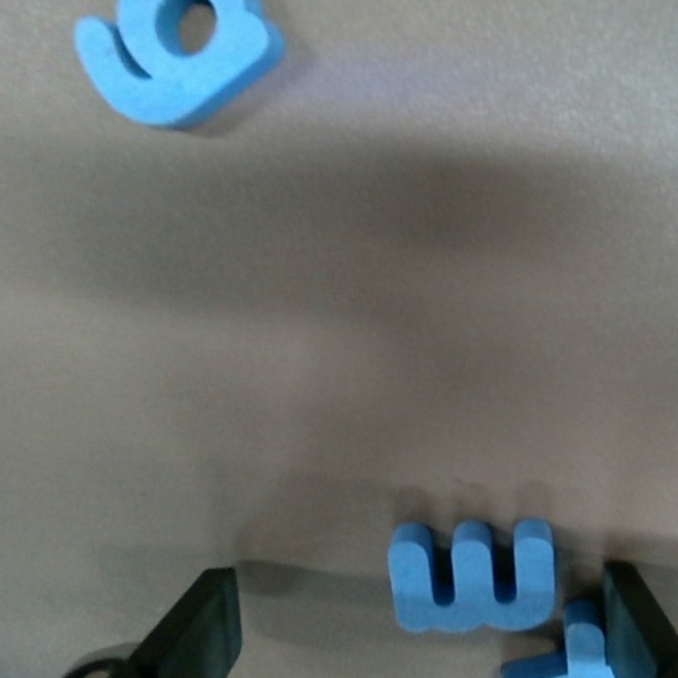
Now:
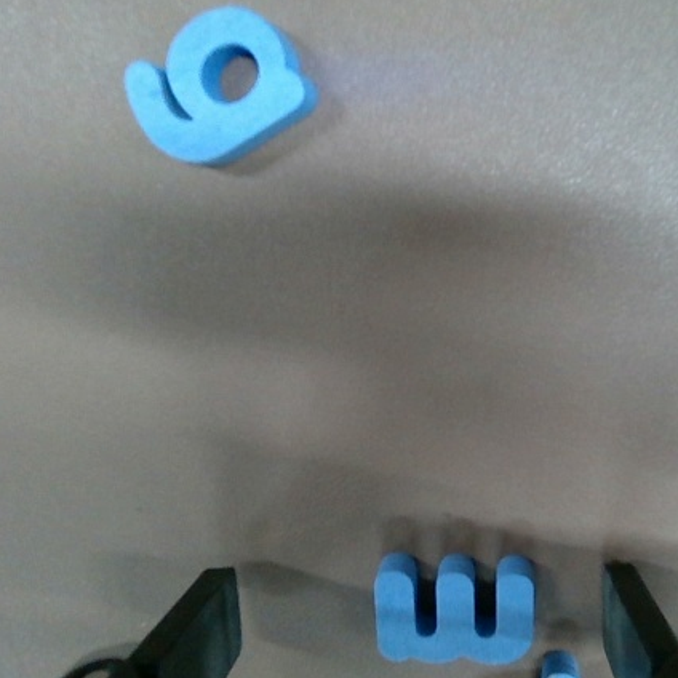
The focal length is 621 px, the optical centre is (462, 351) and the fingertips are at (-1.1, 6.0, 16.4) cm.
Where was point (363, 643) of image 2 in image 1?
[381, 617]
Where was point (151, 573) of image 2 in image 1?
[153, 564]
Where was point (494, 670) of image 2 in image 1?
[518, 633]
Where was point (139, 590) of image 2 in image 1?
[141, 584]
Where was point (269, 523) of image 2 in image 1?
[275, 501]
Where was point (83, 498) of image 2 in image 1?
[83, 487]
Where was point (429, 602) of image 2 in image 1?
[445, 571]
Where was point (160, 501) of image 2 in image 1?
[161, 486]
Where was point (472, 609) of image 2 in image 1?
[490, 576]
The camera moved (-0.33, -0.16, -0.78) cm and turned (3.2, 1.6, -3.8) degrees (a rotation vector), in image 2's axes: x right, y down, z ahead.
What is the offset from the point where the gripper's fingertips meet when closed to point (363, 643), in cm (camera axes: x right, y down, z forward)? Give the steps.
Same point in image 1: (381, 617)
Lens distortion: small
Without the rotation = (381, 617) rotated by (-3.2, -1.6, 3.8) degrees = (342, 654)
Disparity in x = 342 − 363 = -21 px
Pixels from centre = 342 − 462 = -120 px
Depth = (focal length × move right − pixels from centre × move ahead) / disparity = (621 × (-0.33) − (-120) × (-0.78)) / (-21) = (-204.93 − 93.6) / (-21) = -298.53 / (-21) = 14.2 cm
Right of the camera = (x − centre x) × depth / focal length = (363 − 462) × 14.2 / 621 = -2.3 cm
Down from the camera = (y − centre y) × depth / focal length = (643 − 351) × 14.2 / 621 = 6.7 cm
From the fingertips = (right, down, depth) − fingertips = (-2.3, 6.7, 14.2) − (-1.1, 6.0, 16.4) = (-1.2, 0.7, -2.2) cm
Between the fingers? yes
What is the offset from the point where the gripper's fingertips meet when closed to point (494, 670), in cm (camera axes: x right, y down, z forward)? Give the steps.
Same point in image 1: (518, 633)
Lens distortion: small
Without the rotation = (518, 633) rotated by (-3.2, -1.6, 3.8) degrees = (481, 678)
Disparity in x = 481 − 494 = -13 px
Pixels from centre = 481 − 462 = 19 px
Depth = (focal length × move right − pixels from centre × move ahead) / disparity = (621 × (-0.33) − 19 × (-0.78)) / (-13) = (-204.93 − (-14.82)) / (-13) = -190.11 / (-13) = 14.6 cm
Right of the camera = (x − centre x) × depth / focal length = (494 − 462) × 14.6 / 621 = 0.8 cm
Down from the camera = (y − centre y) × depth / focal length = (670 − 351) × 14.6 / 621 = 7.5 cm
From the fingertips = (right, down, depth) − fingertips = (0.8, 7.5, 14.6) − (-1.1, 6.0, 16.4) = (1.9, 1.5, -1.8) cm
Between the fingers? maybe
